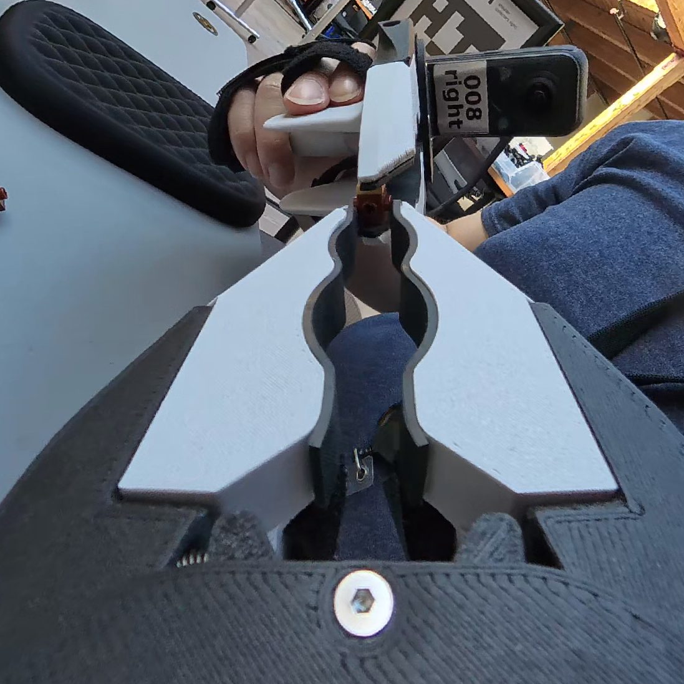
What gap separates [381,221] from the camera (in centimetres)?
14.5

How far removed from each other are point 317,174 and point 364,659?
8.61 inches

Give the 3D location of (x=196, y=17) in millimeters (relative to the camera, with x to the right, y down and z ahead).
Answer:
(-171, -386, 544)

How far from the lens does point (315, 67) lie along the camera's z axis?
19.7cm

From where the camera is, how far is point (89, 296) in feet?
0.737

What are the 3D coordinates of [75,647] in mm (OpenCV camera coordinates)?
(-25, 27, 55)

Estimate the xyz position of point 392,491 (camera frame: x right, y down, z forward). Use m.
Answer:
(0.022, 0.058, 0.220)

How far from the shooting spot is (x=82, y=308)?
0.718 feet

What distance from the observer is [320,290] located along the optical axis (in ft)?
0.327

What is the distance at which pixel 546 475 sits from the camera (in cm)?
6.8

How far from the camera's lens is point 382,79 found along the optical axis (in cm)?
16.1

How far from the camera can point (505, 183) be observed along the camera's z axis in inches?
90.17

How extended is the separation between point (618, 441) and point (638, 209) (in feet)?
0.835

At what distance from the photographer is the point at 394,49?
0.173 meters
